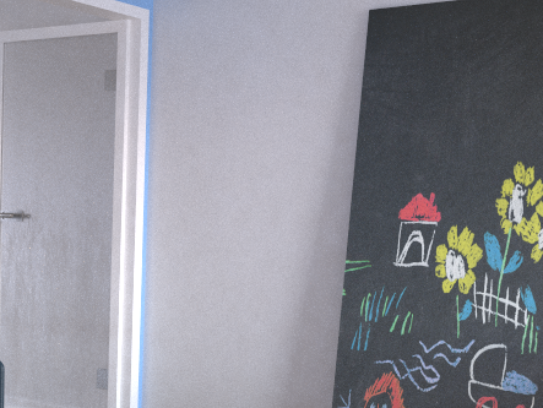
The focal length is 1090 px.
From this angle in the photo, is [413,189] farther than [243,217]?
No

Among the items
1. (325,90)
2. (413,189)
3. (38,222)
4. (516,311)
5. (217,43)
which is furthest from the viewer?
(38,222)

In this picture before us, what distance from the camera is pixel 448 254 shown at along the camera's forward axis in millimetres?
4325

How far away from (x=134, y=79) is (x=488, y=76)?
191 centimetres

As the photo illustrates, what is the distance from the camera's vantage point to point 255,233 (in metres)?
5.08

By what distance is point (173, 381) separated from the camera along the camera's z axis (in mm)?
5344

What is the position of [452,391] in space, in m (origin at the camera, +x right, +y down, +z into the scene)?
(0.72, 0.74, 4.22)

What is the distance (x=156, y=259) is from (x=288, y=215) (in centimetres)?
84

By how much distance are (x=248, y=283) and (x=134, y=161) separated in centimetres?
89

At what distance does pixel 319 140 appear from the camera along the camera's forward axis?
16.0 feet

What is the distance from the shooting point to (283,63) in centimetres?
503

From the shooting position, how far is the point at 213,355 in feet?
17.0

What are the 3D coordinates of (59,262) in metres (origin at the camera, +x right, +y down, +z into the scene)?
(-1.10, 0.31, 5.67)

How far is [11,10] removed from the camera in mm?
6176

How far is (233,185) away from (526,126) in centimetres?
152

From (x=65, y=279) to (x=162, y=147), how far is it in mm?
874

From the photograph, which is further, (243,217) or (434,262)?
(243,217)

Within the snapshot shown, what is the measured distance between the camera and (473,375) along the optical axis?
164 inches

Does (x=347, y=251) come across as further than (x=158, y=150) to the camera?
No

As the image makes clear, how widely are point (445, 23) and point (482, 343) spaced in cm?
131

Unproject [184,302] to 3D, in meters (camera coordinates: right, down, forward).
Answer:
(-0.43, 0.48, 5.32)

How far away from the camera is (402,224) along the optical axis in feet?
14.7

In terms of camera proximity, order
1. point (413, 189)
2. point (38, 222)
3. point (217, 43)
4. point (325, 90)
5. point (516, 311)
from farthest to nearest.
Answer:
point (38, 222)
point (217, 43)
point (325, 90)
point (413, 189)
point (516, 311)
